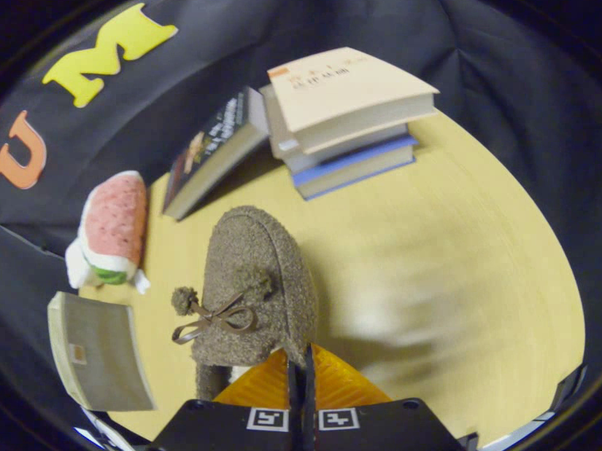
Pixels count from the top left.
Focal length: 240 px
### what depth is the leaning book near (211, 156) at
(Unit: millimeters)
310

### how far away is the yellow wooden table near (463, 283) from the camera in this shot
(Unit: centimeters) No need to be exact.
19

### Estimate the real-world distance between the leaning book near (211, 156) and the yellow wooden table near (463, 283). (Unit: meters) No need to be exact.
0.37

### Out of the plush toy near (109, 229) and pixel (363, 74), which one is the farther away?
plush toy near (109, 229)

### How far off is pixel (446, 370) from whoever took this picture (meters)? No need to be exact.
0.14

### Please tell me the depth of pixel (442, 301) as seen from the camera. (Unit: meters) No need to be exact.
0.19

